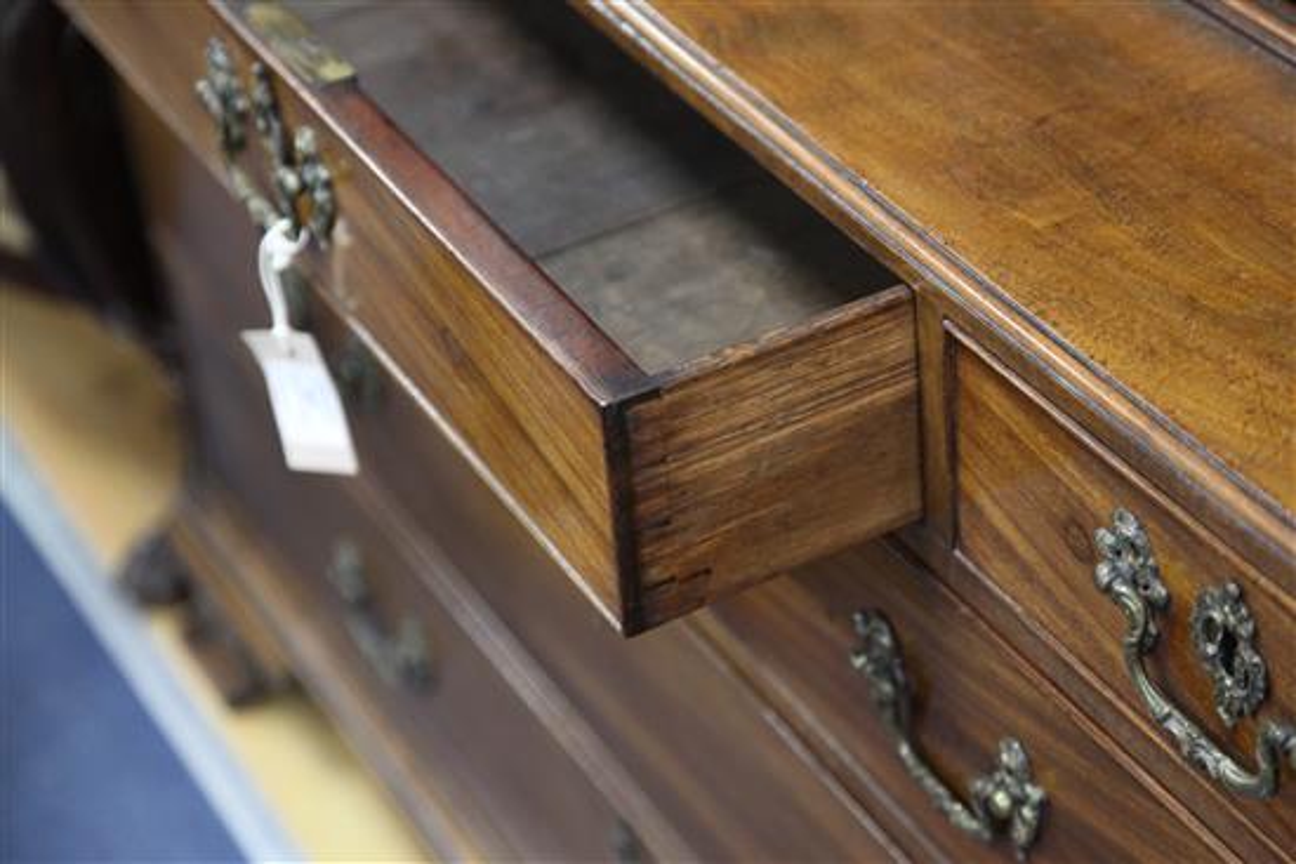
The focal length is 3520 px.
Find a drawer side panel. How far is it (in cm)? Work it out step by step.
Position in the image: (776, 455)
Edge pixels: (639, 575), (913, 342)
Apparent span = √((913 − 639)² + (575 − 342)²) = 360 px
True span ≈ 10.1 cm
Depth = focal length × true span / apparent span = 3520 × 10.1 / 360 = 98.8 cm
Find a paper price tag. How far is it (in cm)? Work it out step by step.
Position in the image: (302, 401)
Edge pixels: (272, 330), (335, 472)
Apparent span = √((335 − 272)² + (472 − 330)²) = 155 px
True span ≈ 5.1 cm
Depth = focal length × true span / apparent span = 3520 × 5.1 / 155 = 115.8 cm
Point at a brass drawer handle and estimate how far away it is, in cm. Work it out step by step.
Position in the image: (276, 142)
Edge pixels: (208, 43), (326, 243)
Apparent span = √((326 − 208)² + (243 − 43)²) = 232 px
True span ≈ 7.4 cm
Depth = focal length × true span / apparent span = 3520 × 7.4 / 232 = 112.3 cm
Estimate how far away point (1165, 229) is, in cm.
97.3
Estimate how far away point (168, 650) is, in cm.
169.2
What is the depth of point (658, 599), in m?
0.992
